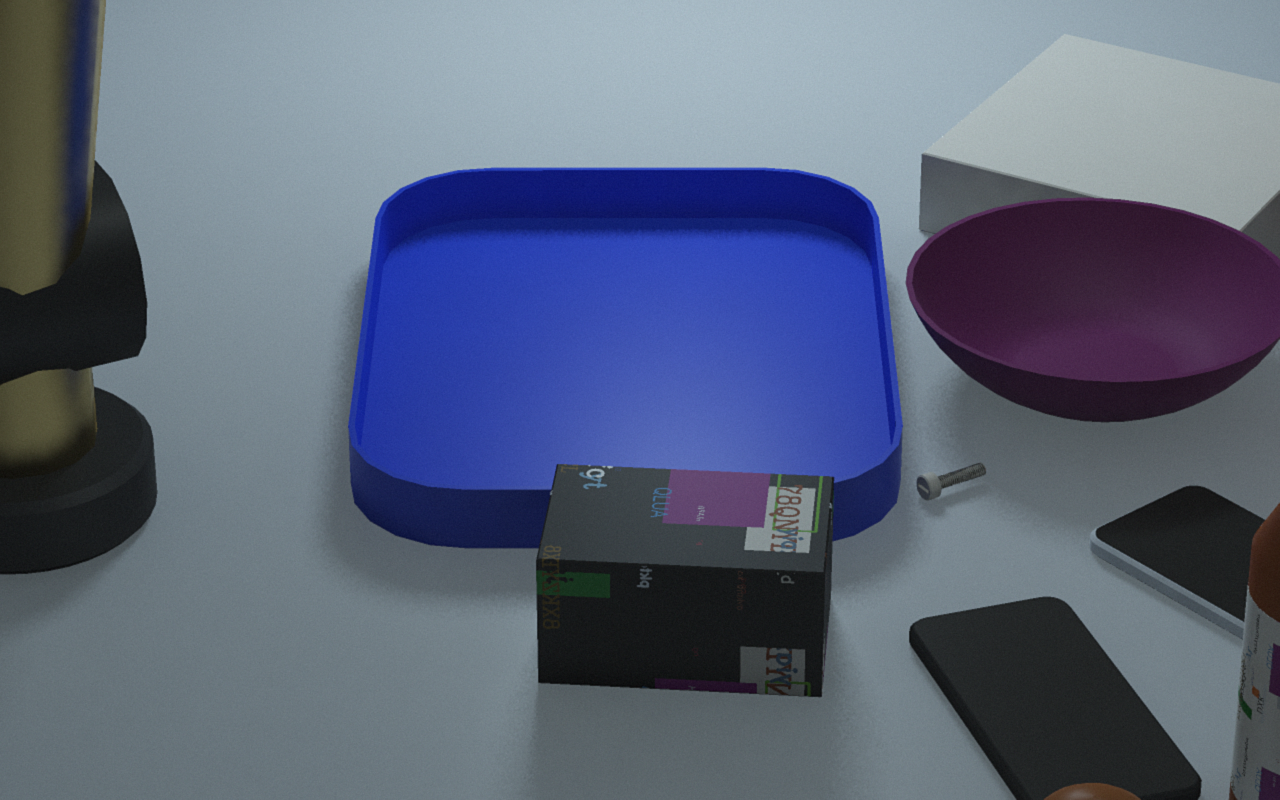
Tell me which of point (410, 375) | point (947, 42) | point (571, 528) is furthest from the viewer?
point (947, 42)

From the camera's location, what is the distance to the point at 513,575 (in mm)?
1627

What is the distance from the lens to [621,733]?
5.008 feet

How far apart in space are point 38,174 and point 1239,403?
1.834ft

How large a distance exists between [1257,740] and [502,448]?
0.410 metres

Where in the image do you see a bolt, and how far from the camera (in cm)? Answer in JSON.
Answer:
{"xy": [936, 483], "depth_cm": 167.3}

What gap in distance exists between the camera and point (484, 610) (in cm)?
160.3

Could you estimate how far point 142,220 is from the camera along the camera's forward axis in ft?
6.260

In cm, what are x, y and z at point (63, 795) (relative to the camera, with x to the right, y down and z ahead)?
(-22.1, 15.1, 149.1)

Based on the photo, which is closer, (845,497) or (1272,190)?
(845,497)

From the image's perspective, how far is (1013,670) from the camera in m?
1.550

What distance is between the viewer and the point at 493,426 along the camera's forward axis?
172.8 centimetres

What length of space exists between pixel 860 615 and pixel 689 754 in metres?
0.122

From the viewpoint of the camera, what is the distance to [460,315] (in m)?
1.817

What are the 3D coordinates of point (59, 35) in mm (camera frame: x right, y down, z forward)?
(-221, -139, 1480)

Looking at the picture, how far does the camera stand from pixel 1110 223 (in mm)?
1822

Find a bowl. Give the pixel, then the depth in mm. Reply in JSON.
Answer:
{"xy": [1098, 305], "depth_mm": 1813}

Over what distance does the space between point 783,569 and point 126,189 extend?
548 mm

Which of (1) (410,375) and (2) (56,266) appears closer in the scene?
(2) (56,266)
